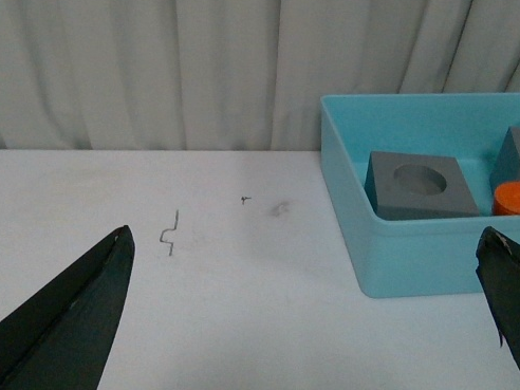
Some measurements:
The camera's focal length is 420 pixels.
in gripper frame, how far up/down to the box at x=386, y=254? Down 19.1 centimeters.
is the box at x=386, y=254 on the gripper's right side Yes.
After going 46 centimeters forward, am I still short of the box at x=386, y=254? No.
